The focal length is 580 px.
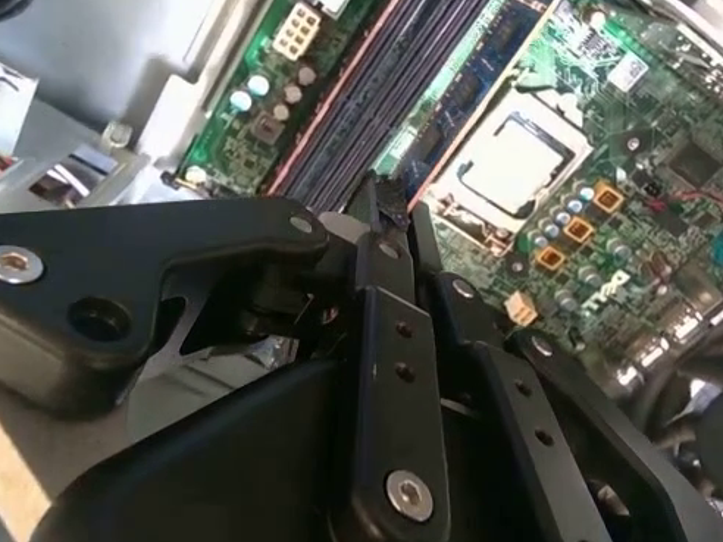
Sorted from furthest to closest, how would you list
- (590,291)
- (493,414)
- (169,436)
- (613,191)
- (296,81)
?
(590,291)
(613,191)
(296,81)
(493,414)
(169,436)

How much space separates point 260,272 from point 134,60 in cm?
18.4

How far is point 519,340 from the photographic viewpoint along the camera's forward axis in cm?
11.5

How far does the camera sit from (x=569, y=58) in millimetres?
226

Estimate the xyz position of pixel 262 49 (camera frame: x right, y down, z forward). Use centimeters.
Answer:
(-3.9, -8.7, 22.5)

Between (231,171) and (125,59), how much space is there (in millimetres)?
64

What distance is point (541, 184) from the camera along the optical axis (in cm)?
24.9

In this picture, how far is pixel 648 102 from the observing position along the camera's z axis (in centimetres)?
23.5

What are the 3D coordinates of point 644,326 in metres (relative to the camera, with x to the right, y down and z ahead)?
(0.145, 0.029, 0.297)

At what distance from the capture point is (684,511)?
85mm

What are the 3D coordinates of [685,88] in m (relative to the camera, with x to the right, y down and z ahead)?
(0.133, -0.075, 0.232)

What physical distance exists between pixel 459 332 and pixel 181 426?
56 millimetres

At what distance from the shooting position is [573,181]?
252mm

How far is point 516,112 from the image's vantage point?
0.23 m

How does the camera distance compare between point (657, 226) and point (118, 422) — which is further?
point (657, 226)

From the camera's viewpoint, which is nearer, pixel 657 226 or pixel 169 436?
pixel 169 436

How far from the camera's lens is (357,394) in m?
0.08

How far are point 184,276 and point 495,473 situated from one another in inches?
2.10

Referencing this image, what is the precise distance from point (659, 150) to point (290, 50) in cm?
16.1

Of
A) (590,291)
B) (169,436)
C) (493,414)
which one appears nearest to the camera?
(169,436)

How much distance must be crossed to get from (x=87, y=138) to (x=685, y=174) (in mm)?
258

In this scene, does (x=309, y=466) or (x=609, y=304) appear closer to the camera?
(x=309, y=466)

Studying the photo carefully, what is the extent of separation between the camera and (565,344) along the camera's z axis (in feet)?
0.99
